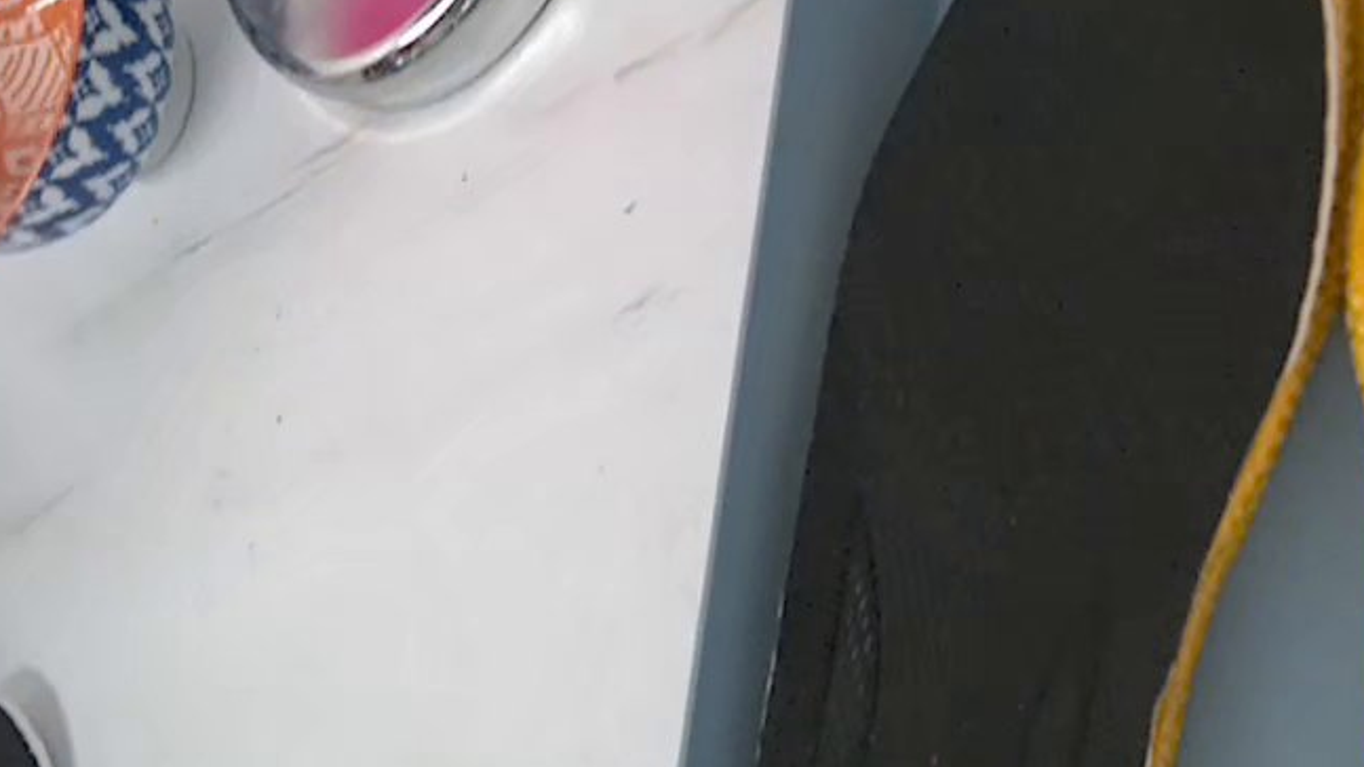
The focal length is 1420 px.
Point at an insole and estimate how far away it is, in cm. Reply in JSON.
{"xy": [1090, 243], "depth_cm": 23.2}
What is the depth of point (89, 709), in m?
0.432
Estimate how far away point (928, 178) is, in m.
0.252
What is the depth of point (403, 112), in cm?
38.1
